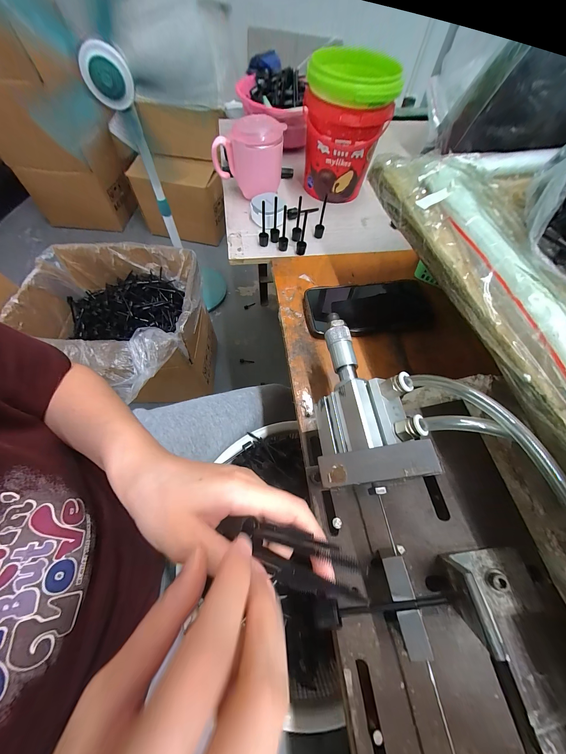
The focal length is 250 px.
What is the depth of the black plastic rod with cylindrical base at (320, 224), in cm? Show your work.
Endpoints: (326, 194), (317, 239)
Actual span ≈ 7.1 cm
Apparent span = √((326 − 317)² + (239 − 194)²) = 46 px
Depth = focal length × actual span ÷ apparent span = 250 × 7.1 ÷ 46 = 38.6 cm
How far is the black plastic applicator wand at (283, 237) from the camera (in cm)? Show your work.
Endpoints: (286, 205), (280, 251)
Actual span ≈ 6.8 cm
Apparent span = √((286 − 280)² + (251 − 205)²) = 46 px
Depth = focal length × actual span ÷ apparent span = 250 × 6.8 ÷ 46 = 37.0 cm
